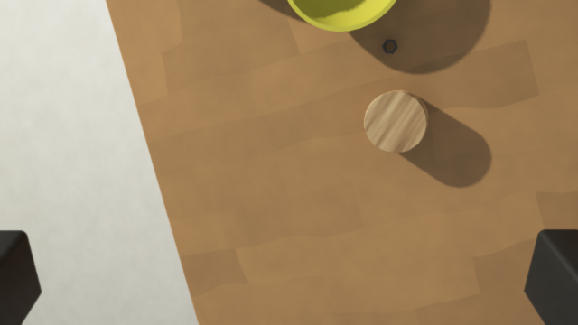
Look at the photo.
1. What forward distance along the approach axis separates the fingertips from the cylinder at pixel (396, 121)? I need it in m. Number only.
0.250
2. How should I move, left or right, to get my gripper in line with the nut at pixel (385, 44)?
right
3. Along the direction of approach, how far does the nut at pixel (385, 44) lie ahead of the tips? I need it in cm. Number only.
28.5
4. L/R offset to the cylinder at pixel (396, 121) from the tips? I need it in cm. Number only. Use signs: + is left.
-7.8
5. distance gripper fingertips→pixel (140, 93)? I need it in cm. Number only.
37.1
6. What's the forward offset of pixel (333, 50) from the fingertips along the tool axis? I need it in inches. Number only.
11.8
